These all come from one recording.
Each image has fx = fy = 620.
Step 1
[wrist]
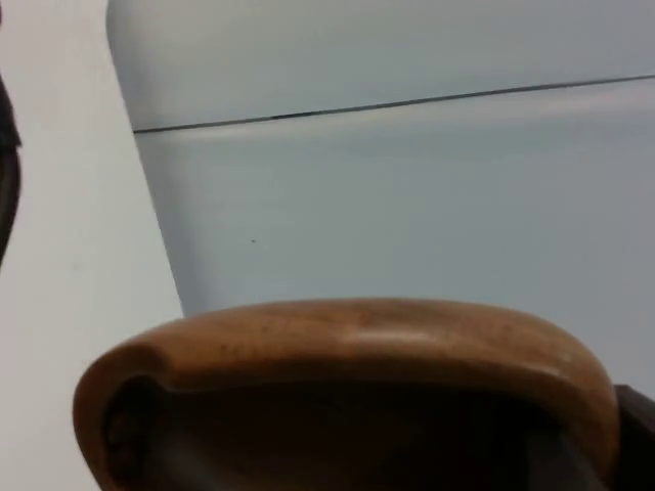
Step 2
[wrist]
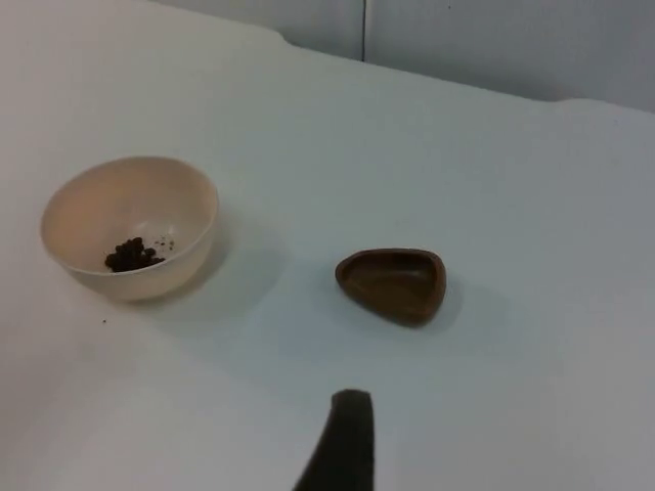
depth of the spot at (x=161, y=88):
776 mm.
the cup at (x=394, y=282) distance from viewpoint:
541 mm.
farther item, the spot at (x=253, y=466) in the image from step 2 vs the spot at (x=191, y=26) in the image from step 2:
The spot at (x=191, y=26) in the image from step 2.
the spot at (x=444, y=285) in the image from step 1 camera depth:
532 mm.
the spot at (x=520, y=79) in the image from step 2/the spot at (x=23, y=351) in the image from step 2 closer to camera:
The spot at (x=23, y=351) in the image from step 2.
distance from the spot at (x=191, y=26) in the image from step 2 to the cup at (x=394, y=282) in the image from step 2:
551 mm.
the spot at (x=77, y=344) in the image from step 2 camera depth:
514 mm.
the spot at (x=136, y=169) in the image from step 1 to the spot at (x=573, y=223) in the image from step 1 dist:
369 mm.
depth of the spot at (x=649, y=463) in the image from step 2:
438 mm.
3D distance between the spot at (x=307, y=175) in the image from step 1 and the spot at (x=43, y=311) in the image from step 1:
233 mm.
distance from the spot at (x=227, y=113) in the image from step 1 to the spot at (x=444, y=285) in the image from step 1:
238 mm.
